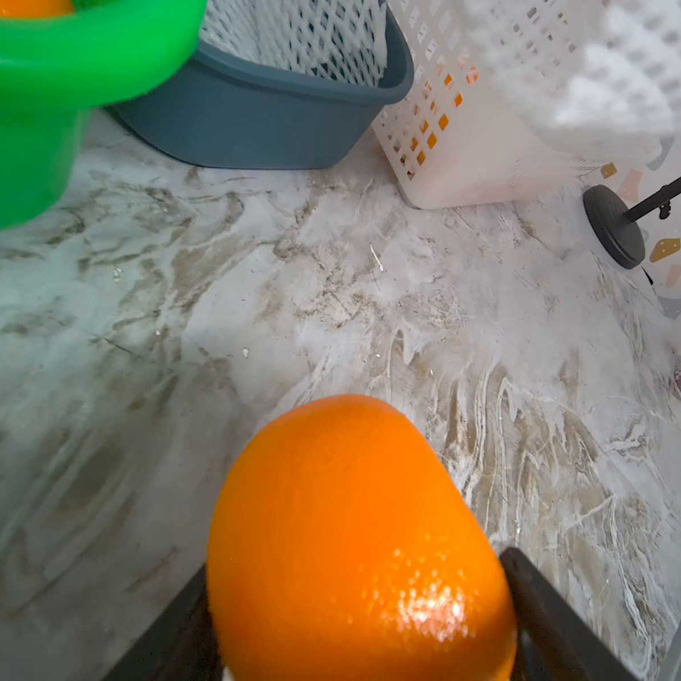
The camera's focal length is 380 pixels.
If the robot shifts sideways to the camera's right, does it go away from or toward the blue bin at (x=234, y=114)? away from
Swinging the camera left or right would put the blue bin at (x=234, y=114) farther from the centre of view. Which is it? right
